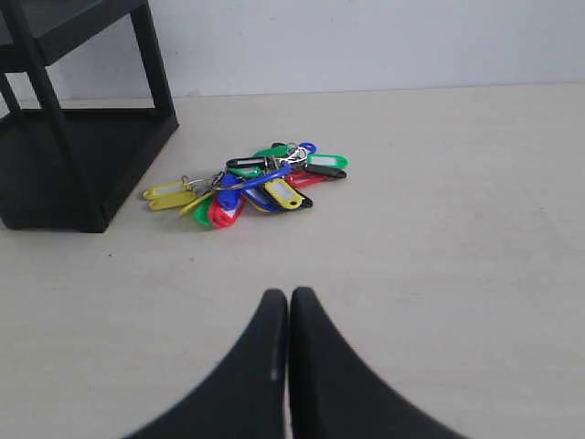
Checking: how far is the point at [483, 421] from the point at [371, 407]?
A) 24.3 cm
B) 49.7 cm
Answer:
A
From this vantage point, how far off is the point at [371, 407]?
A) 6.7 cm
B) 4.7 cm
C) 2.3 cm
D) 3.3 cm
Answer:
A
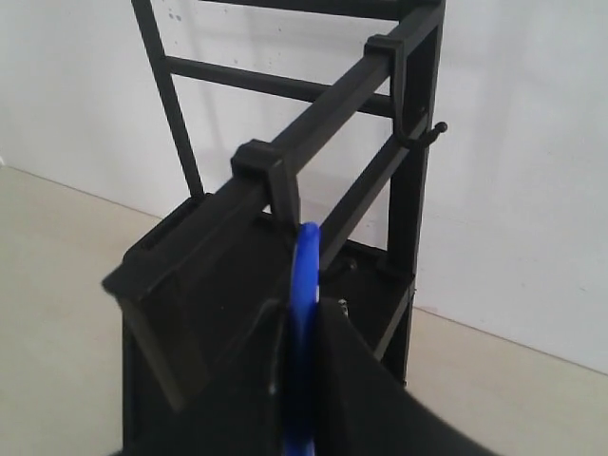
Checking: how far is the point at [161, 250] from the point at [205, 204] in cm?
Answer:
2.1 cm
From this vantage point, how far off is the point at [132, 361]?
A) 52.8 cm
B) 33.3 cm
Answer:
B
